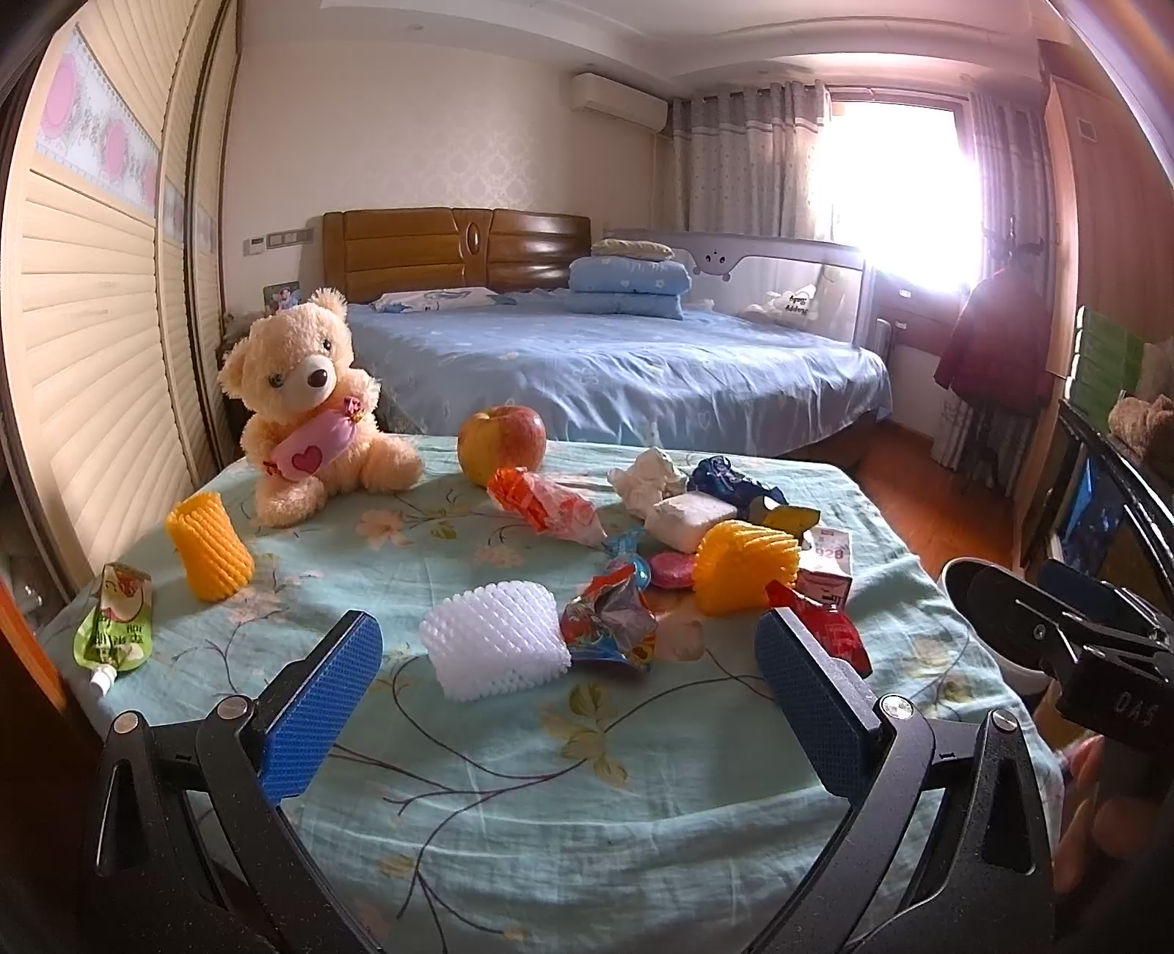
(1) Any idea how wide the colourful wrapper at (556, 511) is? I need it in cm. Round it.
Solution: 4 cm
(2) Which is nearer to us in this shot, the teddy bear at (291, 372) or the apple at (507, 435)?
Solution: The teddy bear
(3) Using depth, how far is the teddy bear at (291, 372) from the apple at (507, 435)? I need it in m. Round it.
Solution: 0.22 m
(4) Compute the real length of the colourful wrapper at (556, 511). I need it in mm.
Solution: 117 mm
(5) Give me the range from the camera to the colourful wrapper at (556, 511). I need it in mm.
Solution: 383 mm
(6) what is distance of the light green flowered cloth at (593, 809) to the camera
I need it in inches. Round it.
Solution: 7 in
